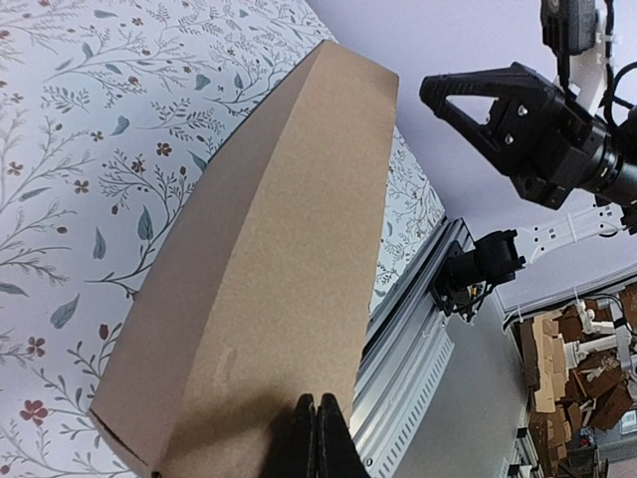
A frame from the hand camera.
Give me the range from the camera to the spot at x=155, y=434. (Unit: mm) 75
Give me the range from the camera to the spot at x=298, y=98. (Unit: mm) 158
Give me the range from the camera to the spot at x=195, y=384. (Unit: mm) 79
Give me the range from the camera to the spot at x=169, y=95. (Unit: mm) 330
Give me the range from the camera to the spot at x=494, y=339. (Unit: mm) 670
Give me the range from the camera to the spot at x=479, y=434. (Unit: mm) 495
